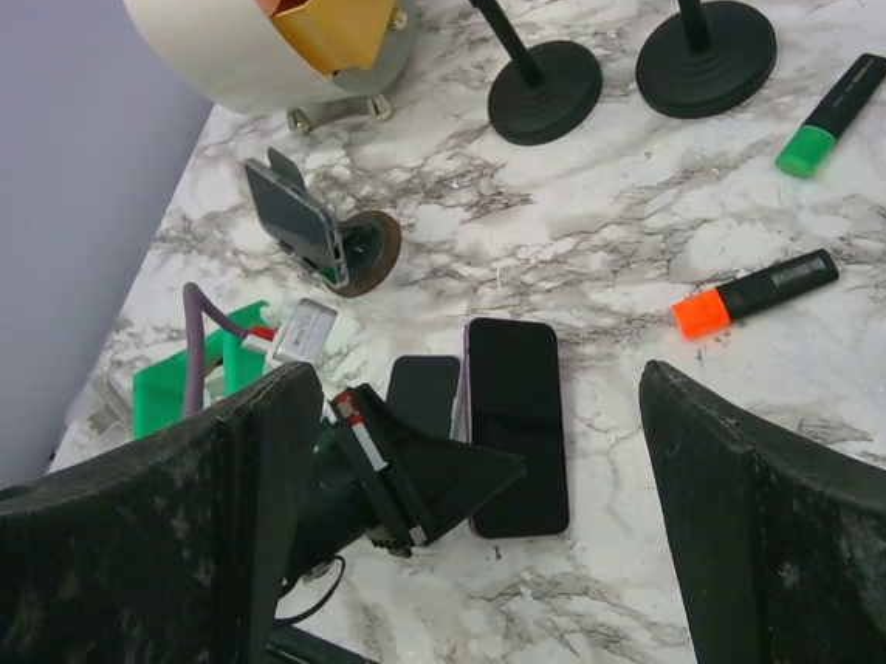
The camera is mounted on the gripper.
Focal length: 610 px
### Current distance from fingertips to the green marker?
39.9 centimetres.

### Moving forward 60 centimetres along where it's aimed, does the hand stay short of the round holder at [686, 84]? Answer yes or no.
No.

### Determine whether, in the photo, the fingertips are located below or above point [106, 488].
Above.

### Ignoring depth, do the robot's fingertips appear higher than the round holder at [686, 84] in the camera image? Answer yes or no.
No.

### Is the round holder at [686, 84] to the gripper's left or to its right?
Right.

